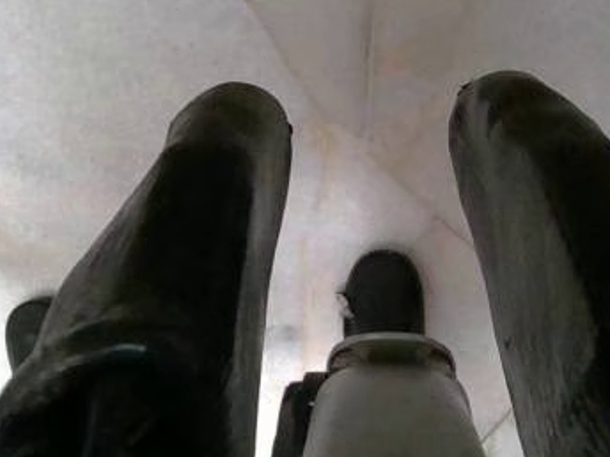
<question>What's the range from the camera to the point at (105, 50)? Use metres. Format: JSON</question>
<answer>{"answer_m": 0.675}</answer>
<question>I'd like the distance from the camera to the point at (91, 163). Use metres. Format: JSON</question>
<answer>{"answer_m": 0.682}</answer>
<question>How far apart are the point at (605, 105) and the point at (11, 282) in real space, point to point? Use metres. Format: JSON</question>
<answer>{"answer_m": 0.582}</answer>
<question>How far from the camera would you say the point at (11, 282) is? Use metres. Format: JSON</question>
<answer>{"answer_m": 0.698}</answer>
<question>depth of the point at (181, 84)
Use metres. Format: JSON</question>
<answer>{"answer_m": 0.668}</answer>
